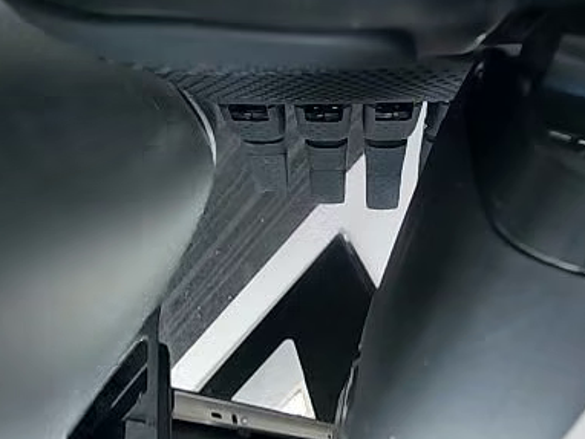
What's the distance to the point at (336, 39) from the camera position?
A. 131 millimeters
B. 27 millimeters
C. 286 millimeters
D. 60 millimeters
D.

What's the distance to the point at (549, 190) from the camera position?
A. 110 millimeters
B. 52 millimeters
B.

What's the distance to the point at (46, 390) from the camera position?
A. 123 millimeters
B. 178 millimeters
A.

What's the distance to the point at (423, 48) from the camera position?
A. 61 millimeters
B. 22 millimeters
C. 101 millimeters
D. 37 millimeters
A.

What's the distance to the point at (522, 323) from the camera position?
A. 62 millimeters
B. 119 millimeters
A.

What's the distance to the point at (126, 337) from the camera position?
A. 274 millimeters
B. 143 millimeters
B.

